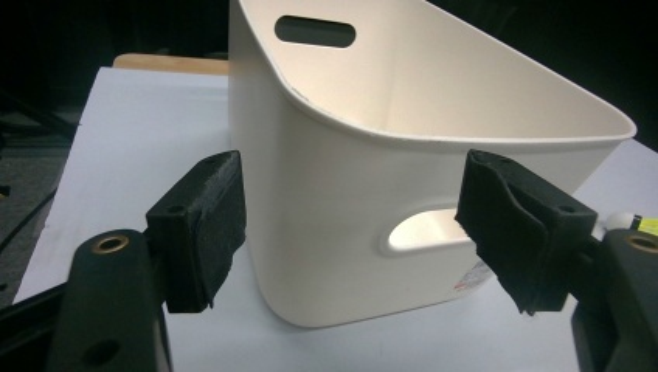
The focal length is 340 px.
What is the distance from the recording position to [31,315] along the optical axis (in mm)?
61

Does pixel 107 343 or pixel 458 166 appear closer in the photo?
pixel 107 343

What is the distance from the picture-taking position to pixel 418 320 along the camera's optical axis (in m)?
0.226

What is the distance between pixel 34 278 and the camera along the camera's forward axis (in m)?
0.195

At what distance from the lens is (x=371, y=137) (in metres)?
0.103

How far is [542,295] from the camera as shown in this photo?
7.7cm

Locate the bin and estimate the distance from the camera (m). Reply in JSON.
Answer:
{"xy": [342, 225], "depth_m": 0.133}

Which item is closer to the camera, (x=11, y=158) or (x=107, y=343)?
(x=107, y=343)

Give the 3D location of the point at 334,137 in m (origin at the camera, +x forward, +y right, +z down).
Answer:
(0.106, 0.002, -0.015)

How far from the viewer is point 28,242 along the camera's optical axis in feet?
2.953

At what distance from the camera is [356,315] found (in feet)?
0.653

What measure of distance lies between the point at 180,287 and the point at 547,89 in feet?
0.751

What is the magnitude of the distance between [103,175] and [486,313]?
309 millimetres

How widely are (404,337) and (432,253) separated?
0.080 metres

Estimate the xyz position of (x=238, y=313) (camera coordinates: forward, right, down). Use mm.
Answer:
(204, -55, 78)

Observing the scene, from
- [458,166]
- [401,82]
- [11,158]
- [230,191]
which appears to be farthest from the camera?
[11,158]

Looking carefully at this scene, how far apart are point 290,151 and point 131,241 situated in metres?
0.062

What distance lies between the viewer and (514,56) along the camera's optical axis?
8.95 inches
